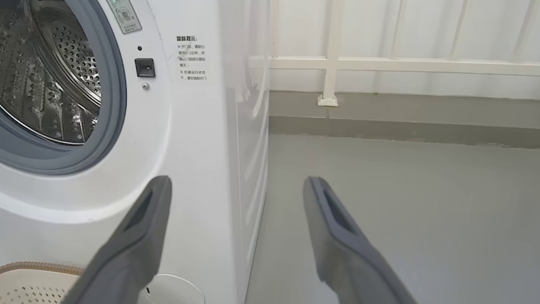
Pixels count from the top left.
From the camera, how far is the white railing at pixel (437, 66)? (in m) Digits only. 1.153
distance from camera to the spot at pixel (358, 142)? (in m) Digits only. 1.149
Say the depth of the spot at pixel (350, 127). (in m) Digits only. 1.166
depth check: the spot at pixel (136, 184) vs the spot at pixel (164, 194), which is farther spot at pixel (136, 184)
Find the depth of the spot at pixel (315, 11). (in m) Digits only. 1.127
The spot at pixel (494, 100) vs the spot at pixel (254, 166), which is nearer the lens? spot at pixel (254, 166)
